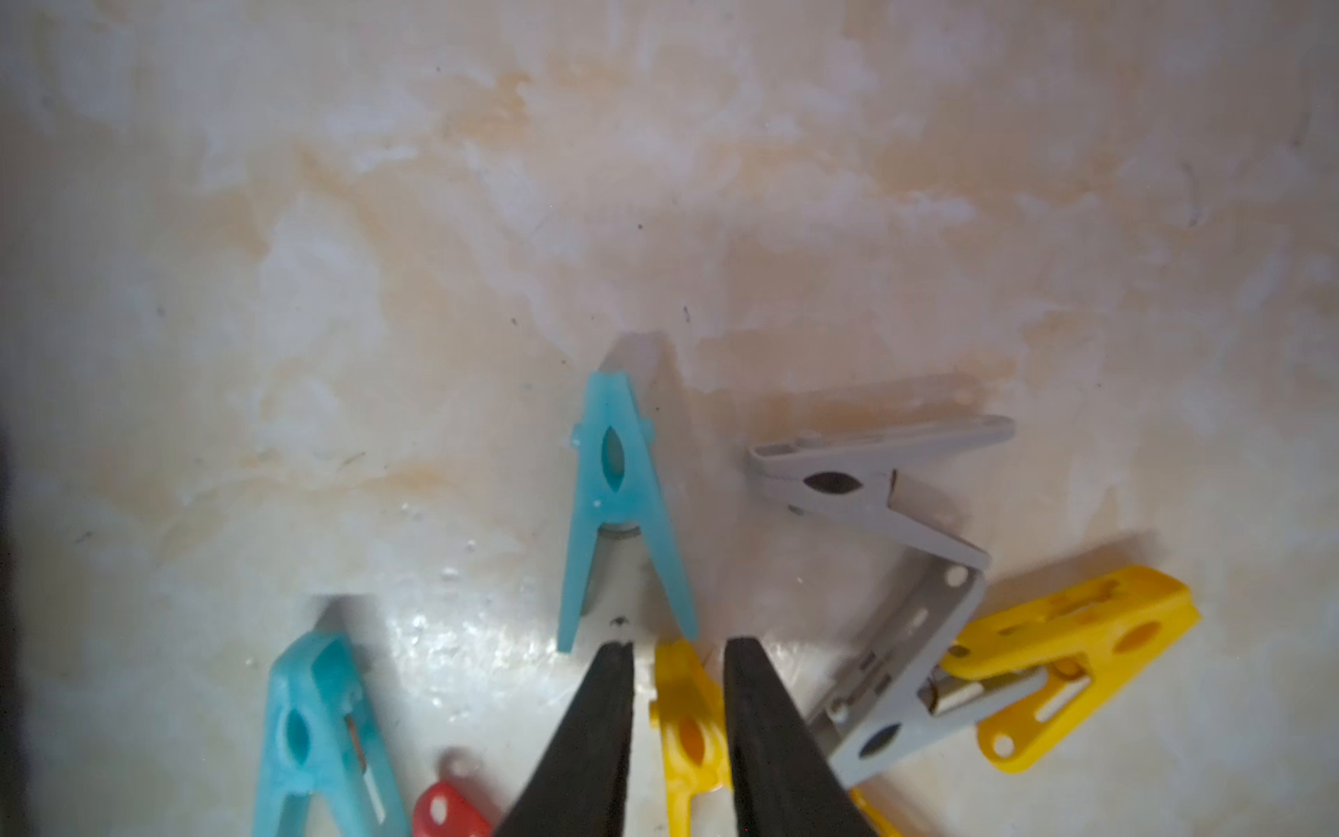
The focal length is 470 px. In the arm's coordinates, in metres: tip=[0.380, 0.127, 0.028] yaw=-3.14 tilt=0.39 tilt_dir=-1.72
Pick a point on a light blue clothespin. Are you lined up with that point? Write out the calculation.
Light blue clothespin: pixel (622, 508)
Spot straight below the gripper: (688, 649)
Offset right in the image ≈ -0.014 m
Offset up in the image ≈ 0.034 m
Image right, in the arm's axes = (cos(yaw), sin(yaw)) = (cos(-3.14), sin(-3.14)) = (-1.000, -0.002)
Image up, in the arm's axes = (-sin(yaw), cos(yaw)) = (0.002, -1.000)
Move = offset right × image right + offset up × image up = -0.014 × (-1.000, -0.002) + 0.034 × (0.002, -1.000) = (0.014, -0.034) m
Goal = tip + move = (0.380, 0.127) + (0.014, -0.034) = (0.394, 0.093) m
Length of the move = √(0.014² + (-0.034)²) = 0.037 m
Lined up (within 0.02 m)? 0.037 ≥ 0.02, so no
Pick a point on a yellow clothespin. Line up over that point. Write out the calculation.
Yellow clothespin: pixel (685, 716)
Spot straight below the gripper: (688, 649)
Offset right in the image ≈ -0.001 m
Offset up in the image ≈ -0.010 m
Image right, in the arm's axes = (cos(yaw), sin(yaw)) = (cos(-3.14), sin(-3.14)) = (-1.000, -0.002)
Image up, in the arm's axes = (-sin(yaw), cos(yaw)) = (0.002, -1.000)
Move = offset right × image right + offset up × image up = -0.001 × (-1.000, -0.002) + (-0.010) × (0.002, -1.000) = (0.001, 0.010) m
Goal = tip + move = (0.380, 0.127) + (0.001, 0.010) = (0.381, 0.137) m
Length of the move = √(0.001² + 0.010²) = 0.010 m
Lined up already (within 0.02 m)? 0.010 < 0.02, so yes
